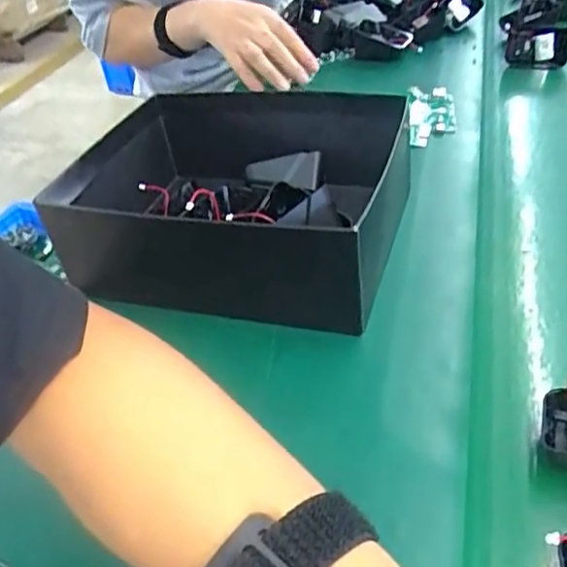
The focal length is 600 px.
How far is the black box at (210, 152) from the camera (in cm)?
47.8
